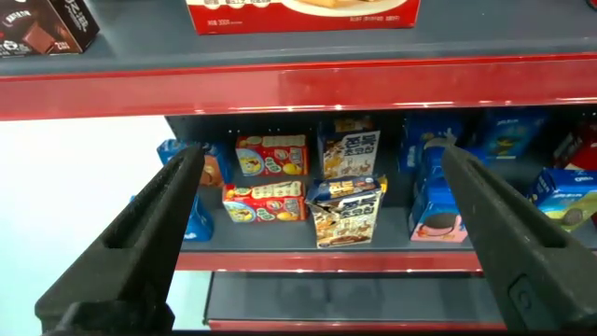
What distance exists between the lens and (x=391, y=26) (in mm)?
282

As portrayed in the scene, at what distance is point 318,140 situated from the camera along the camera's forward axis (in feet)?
2.098

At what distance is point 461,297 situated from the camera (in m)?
0.850

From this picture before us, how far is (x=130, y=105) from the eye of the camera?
0.938 feet

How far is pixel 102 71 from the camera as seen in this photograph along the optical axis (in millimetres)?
272

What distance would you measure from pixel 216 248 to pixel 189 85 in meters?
0.457

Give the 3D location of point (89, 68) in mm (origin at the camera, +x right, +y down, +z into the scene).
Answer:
(-189, -94, 271)

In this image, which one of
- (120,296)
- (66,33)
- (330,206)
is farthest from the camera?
(330,206)

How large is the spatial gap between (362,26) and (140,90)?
0.705 ft

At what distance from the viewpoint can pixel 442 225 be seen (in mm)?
552

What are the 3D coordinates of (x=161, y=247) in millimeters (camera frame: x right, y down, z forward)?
(-40, 22, 88)

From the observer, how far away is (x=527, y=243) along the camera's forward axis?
8.0 cm

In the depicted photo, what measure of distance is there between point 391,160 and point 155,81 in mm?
583

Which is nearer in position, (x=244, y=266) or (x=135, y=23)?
(x=135, y=23)

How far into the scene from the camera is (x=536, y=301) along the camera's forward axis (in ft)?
0.247

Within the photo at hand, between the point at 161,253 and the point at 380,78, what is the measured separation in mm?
233

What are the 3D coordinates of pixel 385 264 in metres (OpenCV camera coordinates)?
(0.181, 0.191, 0.631)

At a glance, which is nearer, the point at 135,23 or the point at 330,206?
the point at 135,23

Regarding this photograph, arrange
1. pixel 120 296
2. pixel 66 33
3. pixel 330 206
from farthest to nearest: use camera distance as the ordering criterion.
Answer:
pixel 330 206
pixel 66 33
pixel 120 296

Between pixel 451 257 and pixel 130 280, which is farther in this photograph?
pixel 451 257

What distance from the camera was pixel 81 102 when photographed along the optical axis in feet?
0.930

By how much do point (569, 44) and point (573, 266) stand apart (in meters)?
0.266

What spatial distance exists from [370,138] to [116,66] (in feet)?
1.530
